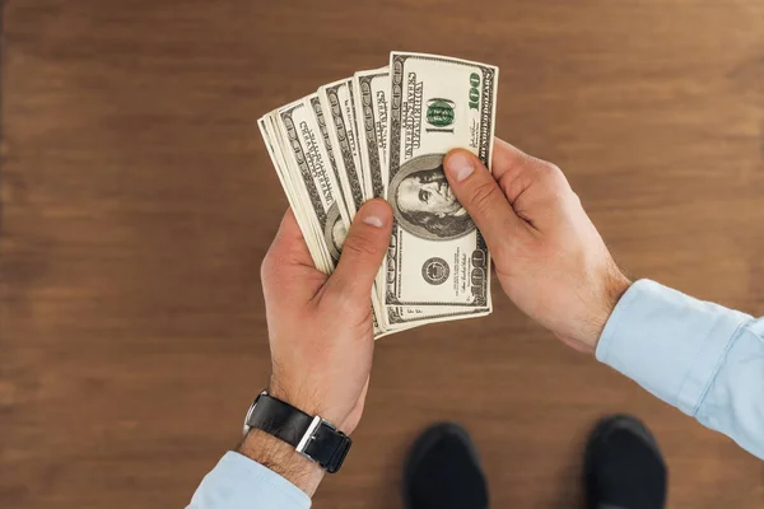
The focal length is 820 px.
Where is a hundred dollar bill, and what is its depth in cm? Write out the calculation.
Pixel: (423, 185)
Edges: (436, 304), (438, 57)
Apparent span = √((438 - 436)² + (304 - 57)²) = 247 px
Physical span ≈ 15.8 cm
Distance from the camera = focal length × physical span / apparent span = 820 × 15.8 / 247 = 52.5 cm
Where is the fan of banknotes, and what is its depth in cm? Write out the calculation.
Pixel: (399, 171)
Edges: (363, 71), (432, 321)
Apparent span = √((432 - 363)² + (321 - 71)²) = 259 px
Physical span ≈ 16.6 cm
Distance from the camera = focal length × physical span / apparent span = 820 × 16.6 / 259 = 52.6 cm
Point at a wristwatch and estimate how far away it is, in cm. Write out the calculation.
Pixel: (299, 430)
Edges: (250, 406), (345, 456)
Apparent span = √((345 - 250)² + (456 - 406)²) = 107 px
Physical span ≈ 6.4 cm
Distance from the camera = focal length × physical span / apparent span = 820 × 6.4 / 107 = 49.0 cm
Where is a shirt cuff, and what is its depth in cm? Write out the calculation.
Pixel: (669, 341)
Edges: (606, 323), (722, 359)
Apparent span = √((722 - 606)² + (359 - 323)²) = 121 px
Physical span ≈ 7.1 cm
Distance from the camera = focal length × physical span / apparent span = 820 × 7.1 / 121 = 48.1 cm
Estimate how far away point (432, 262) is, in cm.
53.4
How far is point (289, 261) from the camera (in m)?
0.51
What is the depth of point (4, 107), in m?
0.64
